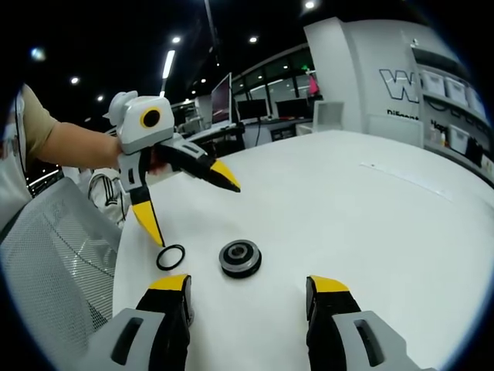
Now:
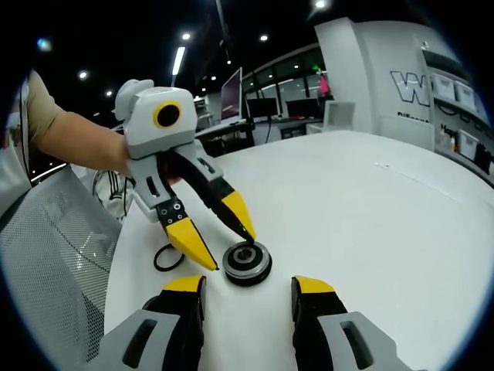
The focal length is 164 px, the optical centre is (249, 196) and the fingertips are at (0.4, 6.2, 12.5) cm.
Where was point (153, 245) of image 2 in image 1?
[154, 247]
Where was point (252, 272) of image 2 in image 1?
[244, 266]
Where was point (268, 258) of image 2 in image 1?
[258, 253]
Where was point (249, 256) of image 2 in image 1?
[242, 252]
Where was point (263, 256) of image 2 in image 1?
[254, 252]
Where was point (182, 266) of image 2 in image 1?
[182, 264]
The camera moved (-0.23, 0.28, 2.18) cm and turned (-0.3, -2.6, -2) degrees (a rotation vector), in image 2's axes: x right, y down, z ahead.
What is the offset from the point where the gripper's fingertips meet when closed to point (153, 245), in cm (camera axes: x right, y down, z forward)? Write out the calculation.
In image 1: (154, 247)
Lens distortion: too large to triangulate
Depth by eye ≈ 19.5 cm
Right of the camera ≈ -13.5 cm
Down from the camera ≈ 6.9 cm
From the fingertips = (right, down, depth) - fingertips = (-13.5, 6.9, 19.5) - (0.4, 6.2, 12.5) = (-13.9, 0.7, 7.0) cm
Between the fingers? no
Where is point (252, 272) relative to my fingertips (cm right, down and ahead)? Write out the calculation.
In image 1: (244, 266)
Lens distortion: small
Without the rotation = (244, 266) rotated by (0.3, 2.6, 2) degrees = (249, 265)
Parallax in y = 265 - 272 = -7 px, too small to triangulate
Depth by eye ≈ 12.2 cm
Right of the camera ≈ 0.2 cm
Down from the camera ≈ 6.1 cm
From the fingertips = (right, down, depth) - fingertips = (0.2, 6.1, 12.2) - (0.4, 6.2, 12.5) = (-0.2, -0.1, -0.3) cm
Between the fingers? yes
